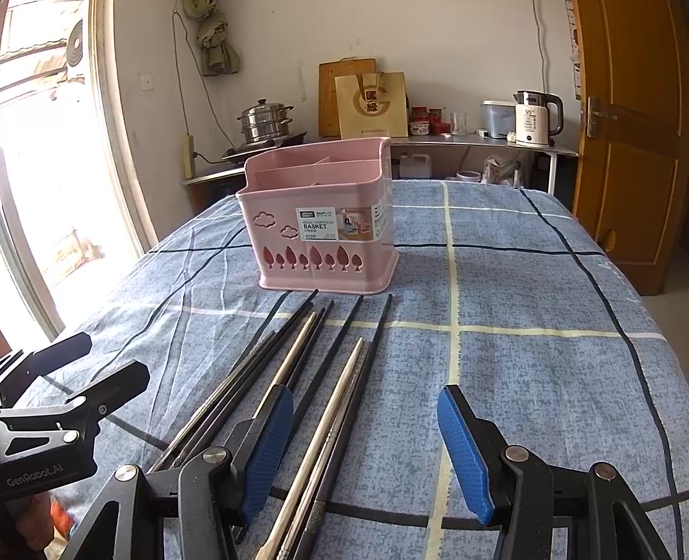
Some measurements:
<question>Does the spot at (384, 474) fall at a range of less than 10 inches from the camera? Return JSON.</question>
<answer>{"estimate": true}</answer>
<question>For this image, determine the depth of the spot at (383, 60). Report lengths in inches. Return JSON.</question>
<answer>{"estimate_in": 53.7}</answer>
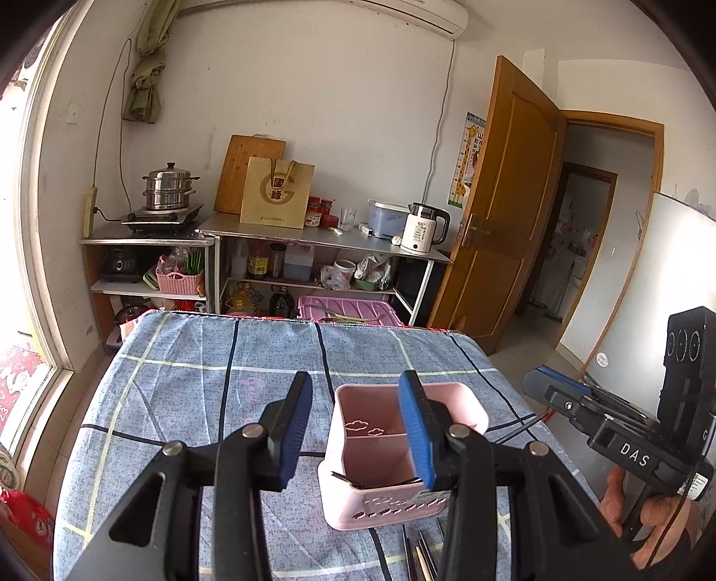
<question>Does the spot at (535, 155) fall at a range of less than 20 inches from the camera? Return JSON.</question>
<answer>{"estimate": false}</answer>
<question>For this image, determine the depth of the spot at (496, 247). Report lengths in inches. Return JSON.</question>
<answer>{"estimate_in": 55.6}</answer>
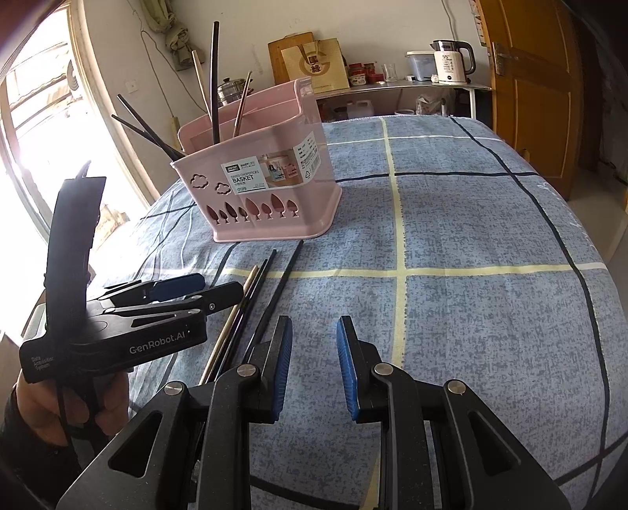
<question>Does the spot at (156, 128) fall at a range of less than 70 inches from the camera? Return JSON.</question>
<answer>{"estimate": true}</answer>
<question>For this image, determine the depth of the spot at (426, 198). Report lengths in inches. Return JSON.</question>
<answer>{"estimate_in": 8.5}</answer>
